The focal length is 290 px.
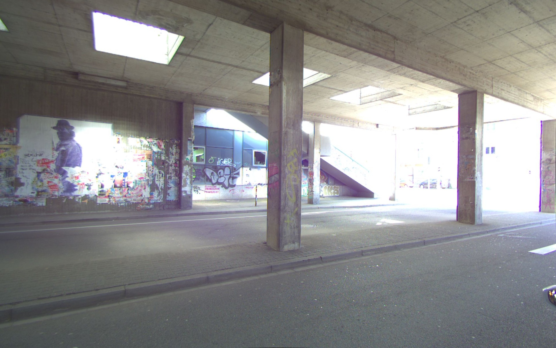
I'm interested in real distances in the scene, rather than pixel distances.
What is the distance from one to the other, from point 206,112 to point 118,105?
18.7ft

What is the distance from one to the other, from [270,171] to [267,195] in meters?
0.44

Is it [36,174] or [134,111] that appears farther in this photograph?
[134,111]

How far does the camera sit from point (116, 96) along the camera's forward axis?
11.1 meters

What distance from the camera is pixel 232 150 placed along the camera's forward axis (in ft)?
56.8

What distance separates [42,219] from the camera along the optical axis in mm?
9016

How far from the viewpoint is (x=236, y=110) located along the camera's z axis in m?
13.9

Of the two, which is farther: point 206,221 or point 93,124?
point 93,124

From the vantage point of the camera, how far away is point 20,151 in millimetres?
9651

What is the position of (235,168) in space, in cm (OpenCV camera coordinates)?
(-274, -42, 1740)

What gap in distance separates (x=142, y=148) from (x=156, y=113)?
1.51 m

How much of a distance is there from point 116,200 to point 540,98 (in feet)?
58.1

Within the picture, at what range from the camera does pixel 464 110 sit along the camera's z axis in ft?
30.0

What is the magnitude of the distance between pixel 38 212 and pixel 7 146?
2288mm

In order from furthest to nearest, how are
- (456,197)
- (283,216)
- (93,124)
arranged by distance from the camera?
1. (93,124)
2. (456,197)
3. (283,216)

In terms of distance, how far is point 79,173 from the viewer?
1050cm

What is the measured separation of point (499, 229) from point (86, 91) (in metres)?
14.5

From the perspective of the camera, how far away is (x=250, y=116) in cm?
1499

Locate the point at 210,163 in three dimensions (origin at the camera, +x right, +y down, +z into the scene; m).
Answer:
(-4.08, -0.67, 16.59)

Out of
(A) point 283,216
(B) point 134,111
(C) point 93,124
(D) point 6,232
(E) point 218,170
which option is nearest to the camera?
(A) point 283,216

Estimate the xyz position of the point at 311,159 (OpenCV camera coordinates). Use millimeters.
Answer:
(1771, -897, 15942)

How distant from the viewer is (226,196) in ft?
56.4

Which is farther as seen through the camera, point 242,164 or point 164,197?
point 242,164
